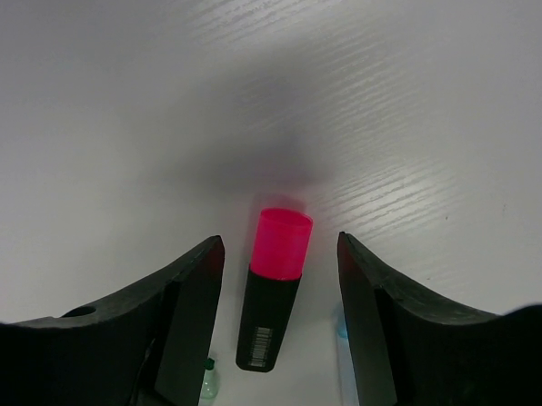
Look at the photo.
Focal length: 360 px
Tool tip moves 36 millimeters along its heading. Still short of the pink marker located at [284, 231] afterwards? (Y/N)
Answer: N.
